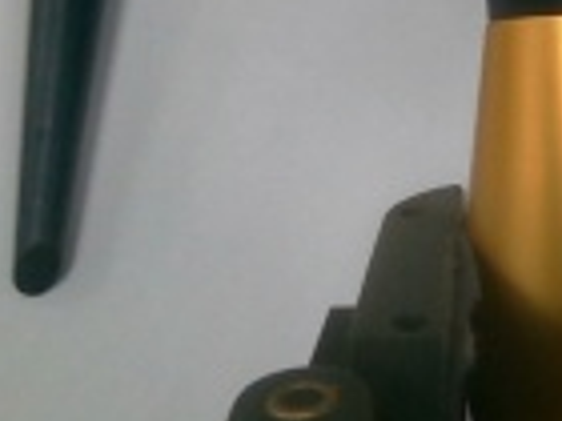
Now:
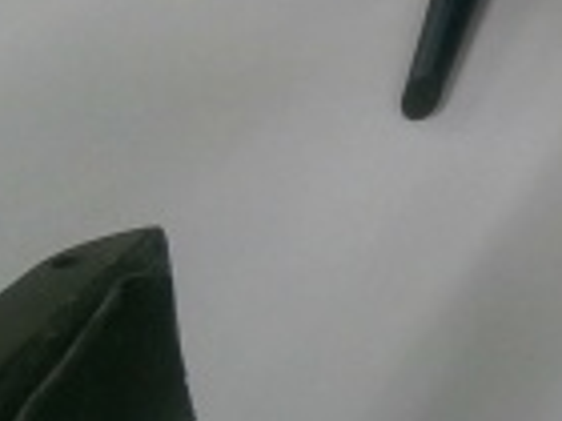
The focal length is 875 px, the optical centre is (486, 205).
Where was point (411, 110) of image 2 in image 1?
[28, 283]
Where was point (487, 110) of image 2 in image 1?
[125, 254]
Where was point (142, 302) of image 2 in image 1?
on the gripper
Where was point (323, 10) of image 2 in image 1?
out of view
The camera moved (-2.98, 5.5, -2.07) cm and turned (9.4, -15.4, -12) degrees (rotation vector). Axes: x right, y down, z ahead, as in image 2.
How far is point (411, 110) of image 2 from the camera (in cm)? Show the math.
Same point in image 1: (28, 283)
Lens distortion: small
Corrected for the turn = (28, 283) rotated by (-9.4, 15.4, 12) degrees = (270, 349)
Disparity in y = 349 − 110 = 239 px
Pixels from centre = 349 − 205 = 144 px
Depth = (focal length × move down − pixels from centre × move ahead) ÷ disparity = (875 × 5.5 − 144 × (-2.07)) ÷ 239 = (4812.5 − (-298.08)) ÷ 239 = 5110.58 ÷ 239 = 21.4 cm
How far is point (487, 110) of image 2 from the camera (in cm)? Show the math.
Same point in image 1: (125, 254)
Lens distortion: small
Corrected for the turn = (125, 254) rotated by (-9.4, 15.4, 12) degrees = (357, 343)
Disparity in y = 343 − 110 = 233 px
Pixels from centre = 343 − 205 = 138 px
Depth = (focal length × move down − pixels from centre × move ahead) ÷ disparity = (875 × 5.5 − 138 × (-2.07)) ÷ 233 = (4812.5 − (-285.66)) ÷ 233 = 5098.16 ÷ 233 = 21.9 cm
